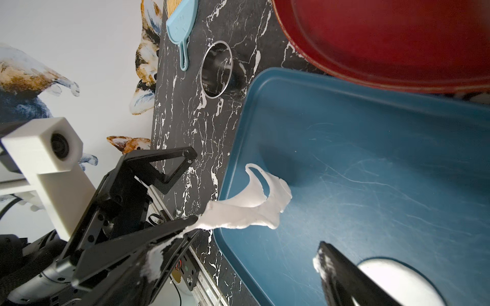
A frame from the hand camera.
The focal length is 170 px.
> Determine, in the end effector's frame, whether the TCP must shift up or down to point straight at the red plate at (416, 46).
up
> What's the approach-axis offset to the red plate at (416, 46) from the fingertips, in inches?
3.5
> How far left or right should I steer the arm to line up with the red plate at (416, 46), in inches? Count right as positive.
+5.3
